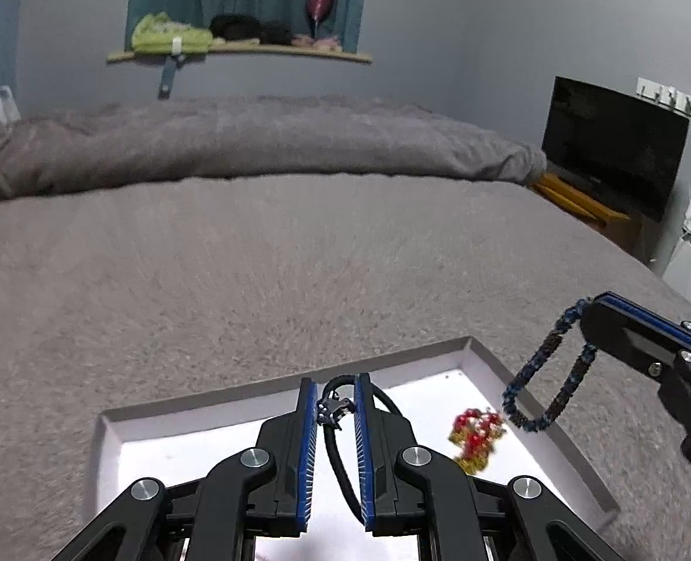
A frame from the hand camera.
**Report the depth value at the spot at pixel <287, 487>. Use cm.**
About 7.1 cm

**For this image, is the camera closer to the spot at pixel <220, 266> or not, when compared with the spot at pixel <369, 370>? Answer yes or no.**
No

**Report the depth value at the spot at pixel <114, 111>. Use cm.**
About 89.6 cm

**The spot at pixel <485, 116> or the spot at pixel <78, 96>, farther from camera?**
The spot at pixel <485, 116>

